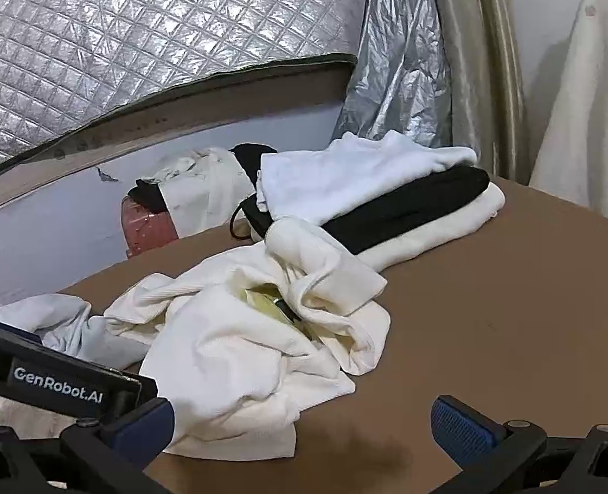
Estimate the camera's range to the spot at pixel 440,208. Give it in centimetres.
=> ~62 cm
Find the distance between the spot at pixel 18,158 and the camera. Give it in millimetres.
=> ~1047 mm
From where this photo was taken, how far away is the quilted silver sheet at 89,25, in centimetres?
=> ~98 cm
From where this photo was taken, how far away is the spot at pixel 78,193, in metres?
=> ~1.16 m
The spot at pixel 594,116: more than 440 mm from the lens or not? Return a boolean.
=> True
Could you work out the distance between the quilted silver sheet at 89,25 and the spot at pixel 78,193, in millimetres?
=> ~550 mm
